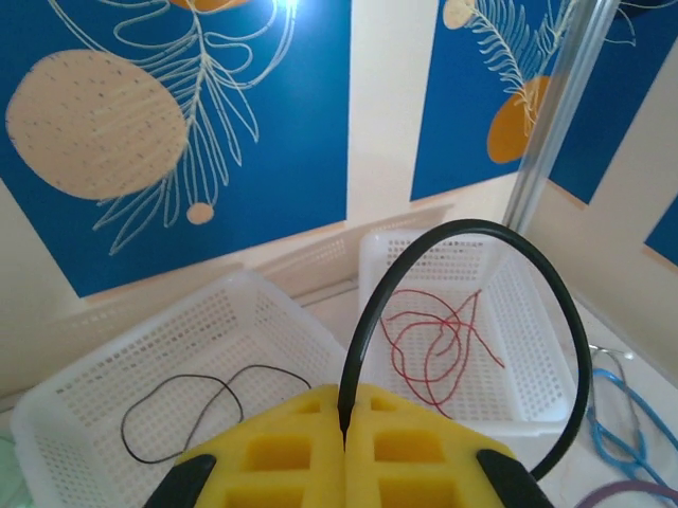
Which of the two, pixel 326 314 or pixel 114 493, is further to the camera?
pixel 326 314

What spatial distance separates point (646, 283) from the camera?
2.250 feet

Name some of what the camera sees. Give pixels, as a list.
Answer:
- black cable (466, 228)

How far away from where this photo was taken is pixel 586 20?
0.621m

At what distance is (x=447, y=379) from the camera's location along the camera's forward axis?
0.624 m

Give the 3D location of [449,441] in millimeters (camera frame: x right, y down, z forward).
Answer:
(18, 30, 66)

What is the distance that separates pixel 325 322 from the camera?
71.7 cm

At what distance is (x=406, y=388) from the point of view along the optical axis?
0.613m

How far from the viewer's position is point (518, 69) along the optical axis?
0.655 m

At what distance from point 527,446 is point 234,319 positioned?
46.5 cm

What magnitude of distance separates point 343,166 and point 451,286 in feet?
0.987

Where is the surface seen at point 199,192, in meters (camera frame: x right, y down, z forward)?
(-0.187, -0.082, 0.555)

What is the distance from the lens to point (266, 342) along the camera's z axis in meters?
0.664

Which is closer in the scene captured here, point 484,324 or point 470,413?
point 470,413

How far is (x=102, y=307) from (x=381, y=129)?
48.7 cm

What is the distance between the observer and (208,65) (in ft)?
1.509

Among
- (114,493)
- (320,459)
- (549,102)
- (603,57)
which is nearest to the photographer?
(320,459)

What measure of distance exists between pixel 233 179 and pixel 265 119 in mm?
94
